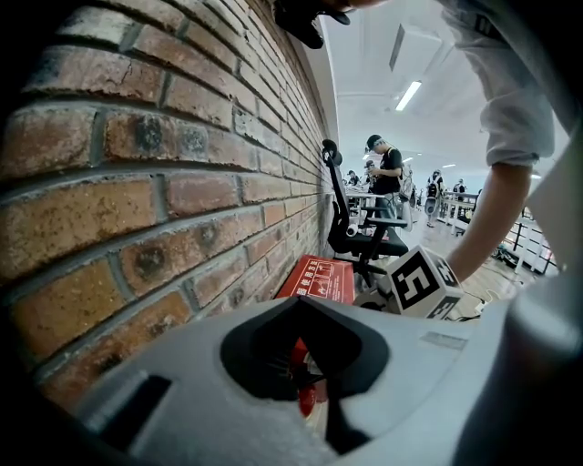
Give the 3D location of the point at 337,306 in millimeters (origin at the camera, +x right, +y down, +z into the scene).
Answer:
(32, 55, 91)

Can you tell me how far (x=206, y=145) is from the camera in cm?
14.3

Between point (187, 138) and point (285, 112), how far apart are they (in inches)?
14.63

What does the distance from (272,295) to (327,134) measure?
1.694 m

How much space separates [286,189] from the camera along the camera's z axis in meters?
0.408

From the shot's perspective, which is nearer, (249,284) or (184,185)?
(184,185)

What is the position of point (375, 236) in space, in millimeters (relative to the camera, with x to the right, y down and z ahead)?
(519, 33, 802)

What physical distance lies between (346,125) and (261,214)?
13.853ft

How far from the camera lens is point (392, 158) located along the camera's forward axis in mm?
1187

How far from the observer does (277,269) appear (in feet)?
1.243

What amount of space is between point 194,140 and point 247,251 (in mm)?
193

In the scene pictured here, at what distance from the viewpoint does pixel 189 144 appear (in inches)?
4.73

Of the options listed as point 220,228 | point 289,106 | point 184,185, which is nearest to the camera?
point 184,185

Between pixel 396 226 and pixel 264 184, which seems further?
pixel 396 226

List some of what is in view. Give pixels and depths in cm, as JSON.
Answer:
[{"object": "box", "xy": [322, 278], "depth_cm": 39.1}]

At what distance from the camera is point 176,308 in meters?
0.116

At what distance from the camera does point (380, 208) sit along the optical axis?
47.44 inches

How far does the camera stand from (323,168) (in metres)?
1.159
